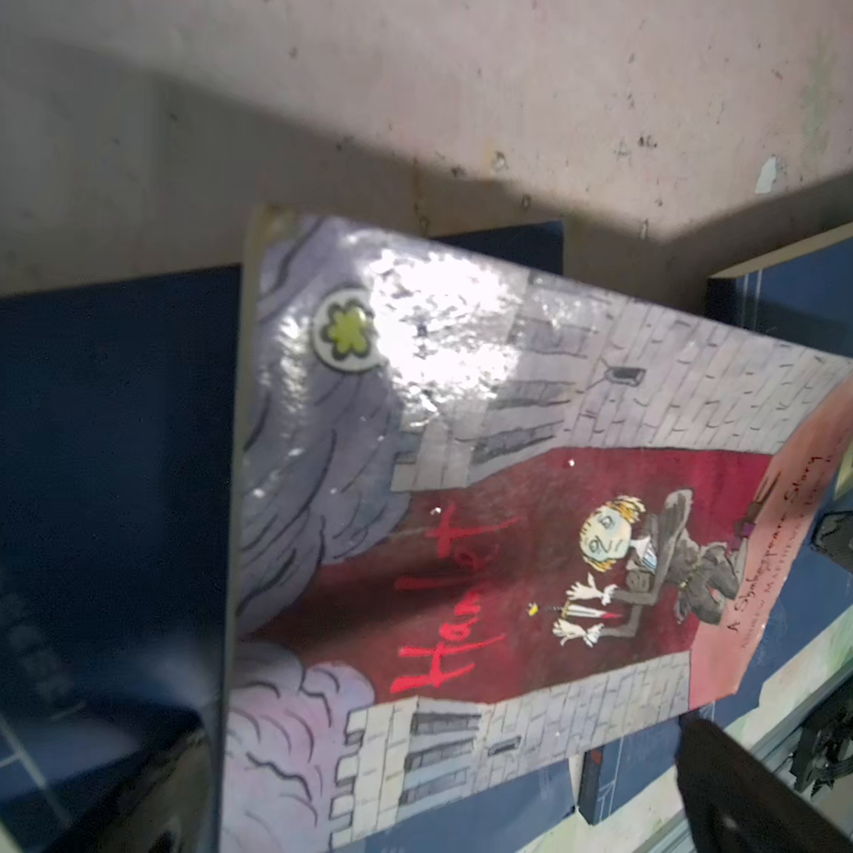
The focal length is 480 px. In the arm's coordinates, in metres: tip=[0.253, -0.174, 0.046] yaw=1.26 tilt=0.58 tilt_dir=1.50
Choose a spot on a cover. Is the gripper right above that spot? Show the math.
Cover: pixel (539, 463)
Spot straight below the gripper: (409, 678)
Gap right in the picture ≈ 0.030 m
Gap up in the picture ≈ 0.043 m
Picture right, in the arm's axes = (cos(yaw), sin(yaw)) = (cos(1.26), sin(1.26)) = (0.306, 0.952)
Picture up, in the arm's axes = (-sin(yaw), cos(yaw)) = (-0.952, 0.306)
Move = gap right · picture right + gap up · picture up = 0.030 · (0.306, 0.952) + 0.043 · (-0.952, 0.306) = (-0.032, 0.042) m
Goal = tip + move = (0.253, -0.174) + (-0.032, 0.042) = (0.221, -0.132) m
Length of the move = √((-0.032)² + 0.042²) = 0.053 m
Lined up (within 0.02 m)? 0.053 ≥ 0.02, so no
